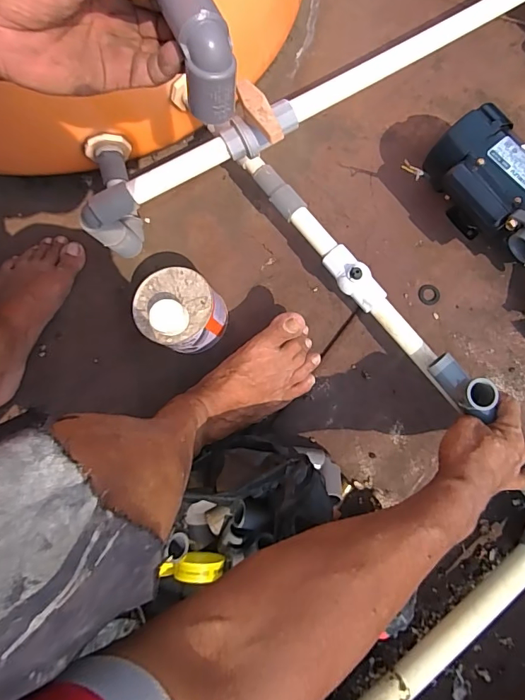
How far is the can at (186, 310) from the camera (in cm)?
57.8
